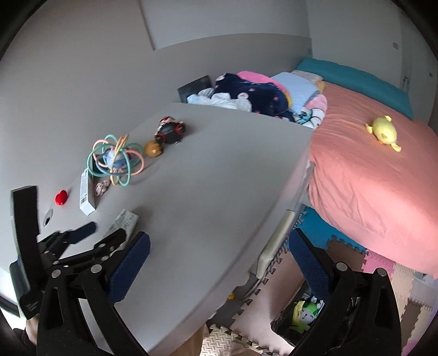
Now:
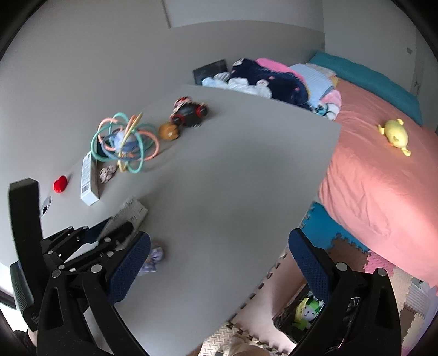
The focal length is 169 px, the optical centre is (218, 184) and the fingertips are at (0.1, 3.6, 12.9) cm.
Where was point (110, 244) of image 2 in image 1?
[105, 249]
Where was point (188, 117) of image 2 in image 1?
[168, 135]
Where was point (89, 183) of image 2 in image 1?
[87, 196]
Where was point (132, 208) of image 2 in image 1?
[125, 217]
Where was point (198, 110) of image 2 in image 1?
[177, 129]
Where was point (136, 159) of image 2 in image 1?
[125, 174]
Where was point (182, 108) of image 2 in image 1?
[163, 127]
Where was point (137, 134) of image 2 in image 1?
[124, 152]
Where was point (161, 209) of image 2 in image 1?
[151, 217]
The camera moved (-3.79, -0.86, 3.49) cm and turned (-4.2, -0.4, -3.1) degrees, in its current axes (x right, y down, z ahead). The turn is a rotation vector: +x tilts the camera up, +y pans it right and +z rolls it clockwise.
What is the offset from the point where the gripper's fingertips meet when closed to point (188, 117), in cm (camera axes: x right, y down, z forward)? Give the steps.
In image 1: (168, 135)
Lens distortion: small
Corrected for the turn = (168, 135) rotated by (4.2, 0.4, 3.1) degrees = (171, 119)
Shift in x = 171 - 188 = -17 px
Pixels from centre = 171 - 218 = -47 px
Depth = (focal length * move right - pixels from centre * move ahead) / shift = (169 * (-3.79) - (-47) * 3.49) / (-17) = (-640.51 - (-164.03)) / (-17) = -476.48 / (-17) = 28.0 cm
Right of the camera ≈ -5.3 cm
Down from the camera ≈ -12.1 cm
From the fingertips = (right, down, depth) - fingertips = (-5.3, -12.1, 28.0) - (0.1, 3.6, 12.9) = (-5.4, -15.7, 15.1) cm
Between the fingers? no
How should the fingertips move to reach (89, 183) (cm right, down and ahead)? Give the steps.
In image 1: (87, 196)
Lens distortion: too large to triangulate
Estimated depth ≈ 23.4 cm
Right of the camera ≈ -22.7 cm
Down from the camera ≈ -0.2 cm
From the fingertips = (right, down, depth) - fingertips = (-22.7, -0.2, 23.4) - (0.1, 3.6, 12.9) = (-22.8, -3.8, 10.5) cm
Between the fingers? no
